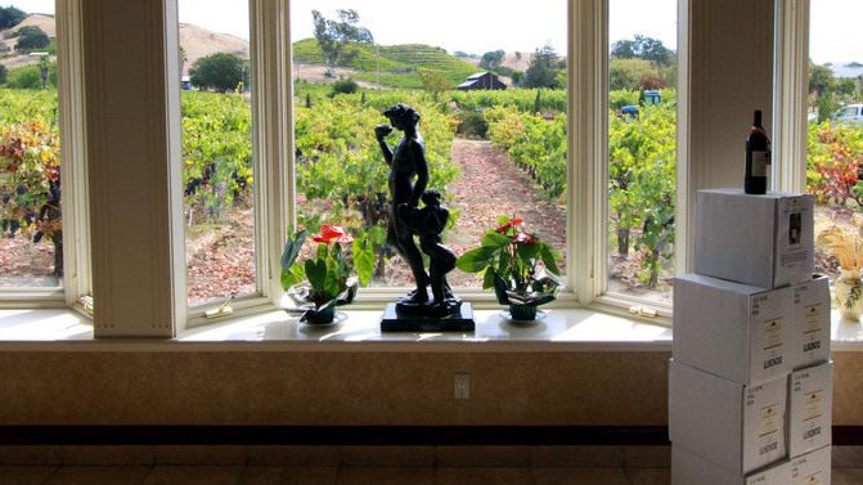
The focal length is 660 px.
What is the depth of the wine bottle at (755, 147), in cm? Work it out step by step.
Endpoints: (760, 109), (756, 194)
Real span ~ 28.4 cm
Span in pixels = sqrt((760 - 756)**2 + (194 - 109)**2) = 85 px
Distance = focal length * real span / span in pixels = 660 * 28.4 / 85 = 220.5 cm
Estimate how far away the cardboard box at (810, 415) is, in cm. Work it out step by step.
Endpoints: (811, 366), (809, 452)
Real span ~ 28.3 cm
Span in pixels = sqrt((811 - 809)**2 + (452 - 366)**2) = 86 px
Distance = focal length * real span / span in pixels = 660 * 28.3 / 86 = 217.2 cm
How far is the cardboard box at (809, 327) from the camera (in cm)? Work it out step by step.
Endpoints: (813, 275), (813, 365)
Real span ~ 29.3 cm
Span in pixels = 365 - 275 = 90 px
Distance = focal length * real span / span in pixels = 660 * 29.3 / 90 = 214.9 cm
